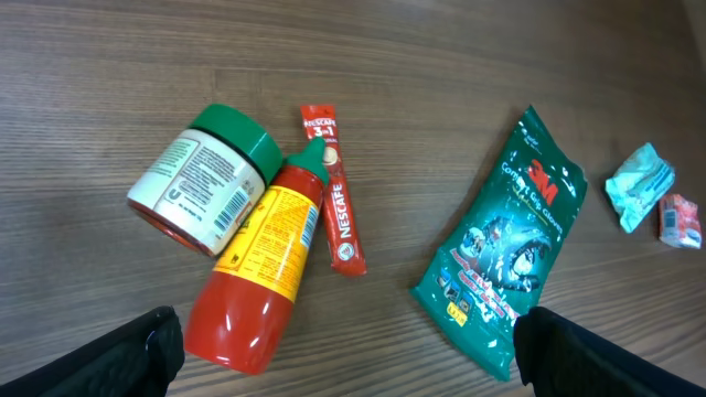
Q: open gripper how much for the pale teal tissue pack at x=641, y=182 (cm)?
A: roughly 9.2 cm
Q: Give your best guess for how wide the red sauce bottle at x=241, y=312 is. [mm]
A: About 49 mm.
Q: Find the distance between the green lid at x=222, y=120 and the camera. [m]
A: The camera is 0.226 m from the green lid at x=222, y=120.
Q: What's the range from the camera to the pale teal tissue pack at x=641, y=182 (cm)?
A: About 46.9 cm.
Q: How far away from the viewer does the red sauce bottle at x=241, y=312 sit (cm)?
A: Looks like 21.1 cm.
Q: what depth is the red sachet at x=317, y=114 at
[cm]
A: Depth: 31.6 cm.
